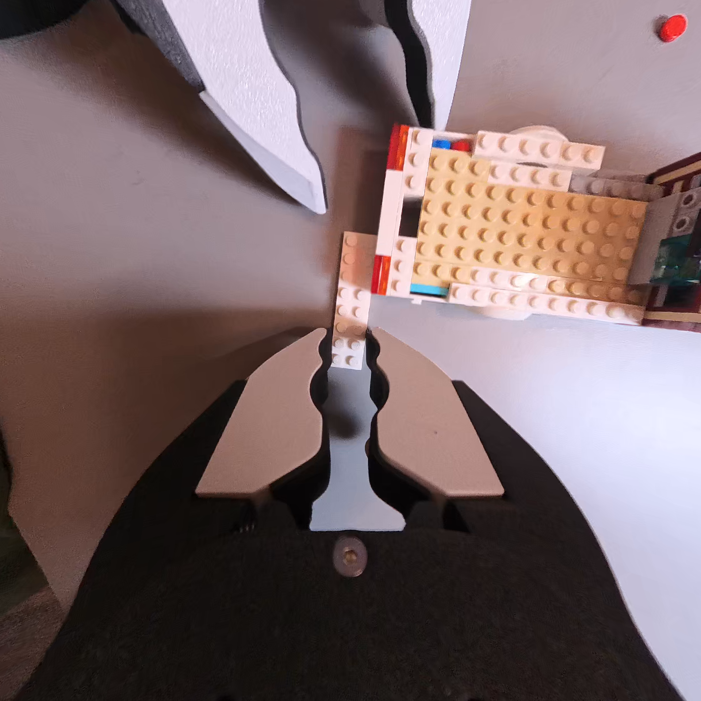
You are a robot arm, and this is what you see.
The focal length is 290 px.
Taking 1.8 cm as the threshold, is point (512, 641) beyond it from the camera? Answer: Yes
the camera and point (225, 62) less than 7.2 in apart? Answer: Yes
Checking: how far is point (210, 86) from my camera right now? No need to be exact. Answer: 8 cm
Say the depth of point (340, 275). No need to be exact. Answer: 14 cm
